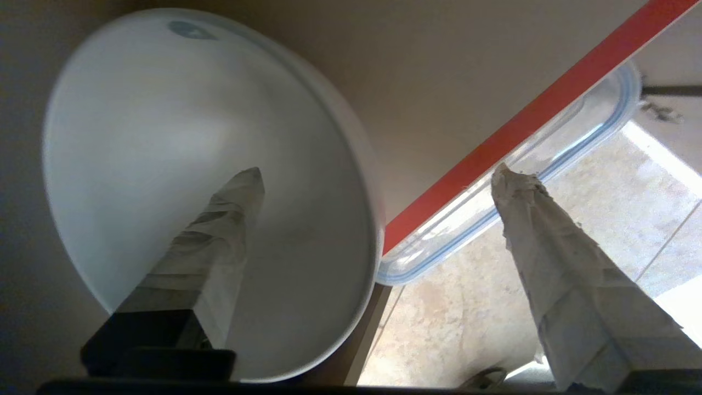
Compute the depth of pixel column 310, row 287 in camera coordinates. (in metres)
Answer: 0.128
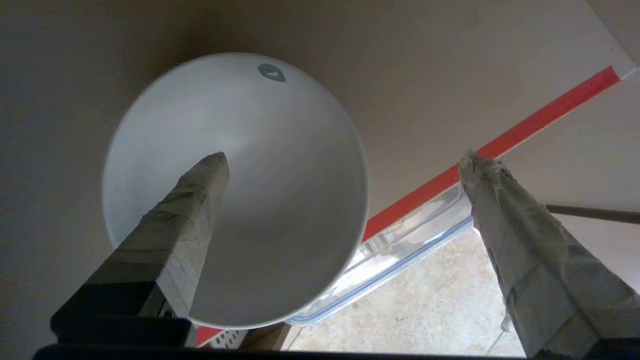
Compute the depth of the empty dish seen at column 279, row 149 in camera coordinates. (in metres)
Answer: 0.170
